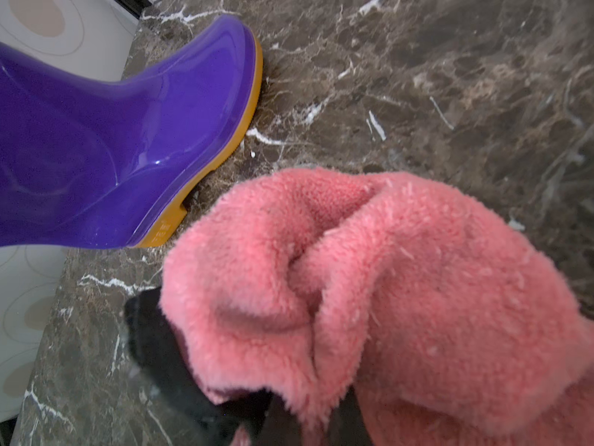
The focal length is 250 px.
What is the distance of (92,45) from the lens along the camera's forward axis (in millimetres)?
463

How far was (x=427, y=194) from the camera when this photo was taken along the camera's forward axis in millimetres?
75

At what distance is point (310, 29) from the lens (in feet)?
0.753

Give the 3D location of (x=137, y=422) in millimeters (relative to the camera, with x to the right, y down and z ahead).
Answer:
(-162, 190, 269)

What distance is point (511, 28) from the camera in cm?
14.1

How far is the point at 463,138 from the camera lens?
145 millimetres

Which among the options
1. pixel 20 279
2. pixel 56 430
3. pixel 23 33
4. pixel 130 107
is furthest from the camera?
pixel 20 279

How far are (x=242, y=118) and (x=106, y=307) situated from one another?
0.963 feet

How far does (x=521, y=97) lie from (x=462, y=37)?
56 mm

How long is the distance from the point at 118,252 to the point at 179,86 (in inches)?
9.26

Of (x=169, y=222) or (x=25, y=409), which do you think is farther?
(x=25, y=409)

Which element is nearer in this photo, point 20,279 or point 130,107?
point 130,107

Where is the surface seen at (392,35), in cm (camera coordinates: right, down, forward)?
(7.3, -13.2, 18.2)

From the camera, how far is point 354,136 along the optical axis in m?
0.186

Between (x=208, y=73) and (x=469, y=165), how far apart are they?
0.219 m

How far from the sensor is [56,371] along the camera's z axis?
1.270ft

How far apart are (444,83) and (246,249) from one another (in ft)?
0.549

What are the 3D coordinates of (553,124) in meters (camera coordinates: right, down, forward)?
(0.138, -0.049, 0.123)

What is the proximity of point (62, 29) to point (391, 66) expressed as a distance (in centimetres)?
54.7

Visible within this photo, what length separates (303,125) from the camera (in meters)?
0.215

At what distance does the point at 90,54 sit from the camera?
46.2 cm

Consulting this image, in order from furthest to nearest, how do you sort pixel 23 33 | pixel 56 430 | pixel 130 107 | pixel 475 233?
pixel 23 33
pixel 56 430
pixel 130 107
pixel 475 233

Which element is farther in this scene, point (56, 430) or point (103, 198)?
point (56, 430)
